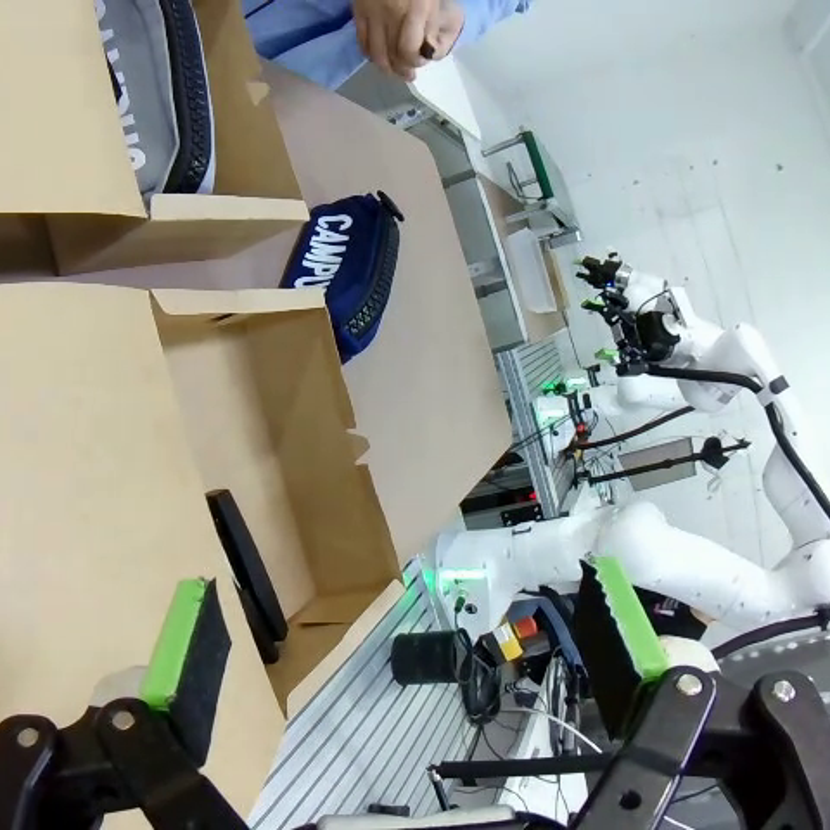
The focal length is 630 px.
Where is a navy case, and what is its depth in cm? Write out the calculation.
Pixel: (346, 267)
Edge pixels: (290, 254), (391, 286)
Apparent size = √((391 - 290)² + (286 - 254)²) = 106 px
Real size ≈ 10.8 cm
Distance from the camera = focal length · real size / apparent size = 630 · 10.8 / 106 = 64.2 cm
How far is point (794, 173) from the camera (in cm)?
249.0
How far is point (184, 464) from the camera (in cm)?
28.6
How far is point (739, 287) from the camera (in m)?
2.729
